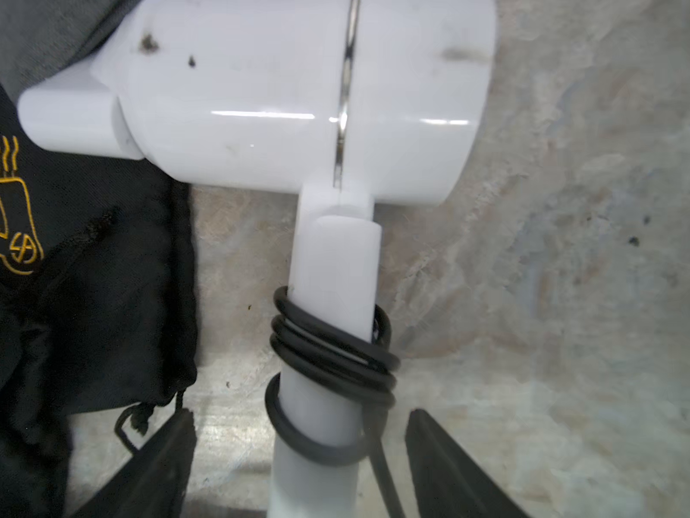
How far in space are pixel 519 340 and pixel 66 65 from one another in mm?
241

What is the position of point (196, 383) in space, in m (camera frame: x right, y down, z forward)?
(-0.082, 0.064, 0.149)

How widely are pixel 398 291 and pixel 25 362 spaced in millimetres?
190

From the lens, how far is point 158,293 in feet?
0.459

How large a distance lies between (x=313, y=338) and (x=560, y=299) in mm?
133

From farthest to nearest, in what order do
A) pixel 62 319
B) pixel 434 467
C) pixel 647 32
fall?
pixel 647 32 → pixel 62 319 → pixel 434 467

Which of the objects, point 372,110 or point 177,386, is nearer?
point 372,110

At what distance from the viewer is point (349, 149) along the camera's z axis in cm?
9.5

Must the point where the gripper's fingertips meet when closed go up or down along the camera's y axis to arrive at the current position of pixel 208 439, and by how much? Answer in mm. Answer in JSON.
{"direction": "down", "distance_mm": 41}

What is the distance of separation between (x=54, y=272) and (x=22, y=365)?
46 millimetres

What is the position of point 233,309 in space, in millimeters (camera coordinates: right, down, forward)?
(-61, 25, 151)

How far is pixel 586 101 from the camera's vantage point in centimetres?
16.3

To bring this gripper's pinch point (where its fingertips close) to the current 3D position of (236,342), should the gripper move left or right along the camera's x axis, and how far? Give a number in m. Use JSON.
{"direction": "left", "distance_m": 0.046}

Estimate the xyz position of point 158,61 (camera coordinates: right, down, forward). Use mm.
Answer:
(-63, -62, 89)

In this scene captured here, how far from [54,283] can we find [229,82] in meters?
0.146

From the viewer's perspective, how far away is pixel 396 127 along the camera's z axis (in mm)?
92

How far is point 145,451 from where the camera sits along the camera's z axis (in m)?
0.067

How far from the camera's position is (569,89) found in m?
0.163

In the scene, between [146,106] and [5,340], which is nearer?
[146,106]

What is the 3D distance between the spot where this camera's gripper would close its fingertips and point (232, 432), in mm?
83

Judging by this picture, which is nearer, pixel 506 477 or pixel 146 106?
pixel 146 106

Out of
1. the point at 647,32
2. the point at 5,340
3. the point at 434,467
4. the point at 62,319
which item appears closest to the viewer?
the point at 434,467

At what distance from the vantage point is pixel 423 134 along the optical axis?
0.304ft

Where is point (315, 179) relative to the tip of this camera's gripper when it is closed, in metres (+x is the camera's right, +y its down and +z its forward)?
(0.002, -0.077, 0.008)

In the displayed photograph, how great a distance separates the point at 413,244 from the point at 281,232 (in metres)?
0.070

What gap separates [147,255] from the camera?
5.59 inches

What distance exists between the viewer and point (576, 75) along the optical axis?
0.163 m
